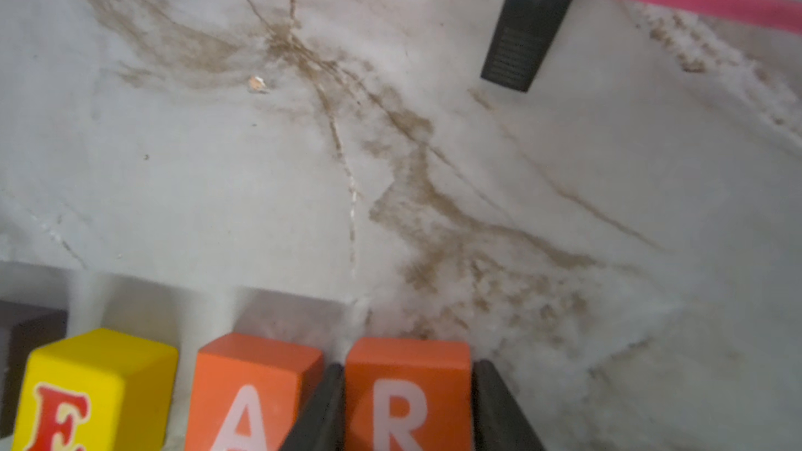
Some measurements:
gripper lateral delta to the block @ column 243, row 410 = 4.1cm left.
